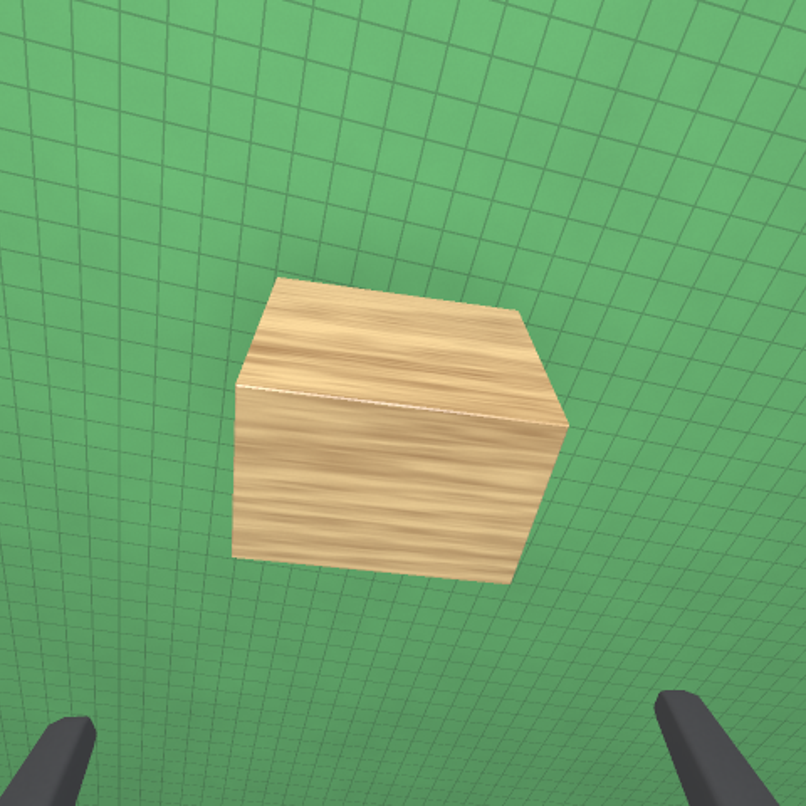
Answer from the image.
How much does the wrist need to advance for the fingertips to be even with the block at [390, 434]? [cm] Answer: Approx. 6.8 cm.
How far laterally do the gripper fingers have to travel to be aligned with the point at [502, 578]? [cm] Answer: I'd say 3.9 cm to the right.
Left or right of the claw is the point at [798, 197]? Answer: Hmm, right.
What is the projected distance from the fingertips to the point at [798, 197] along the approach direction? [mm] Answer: Around 137 mm forward.
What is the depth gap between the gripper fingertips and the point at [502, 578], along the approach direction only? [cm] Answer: 6.7 cm forward.
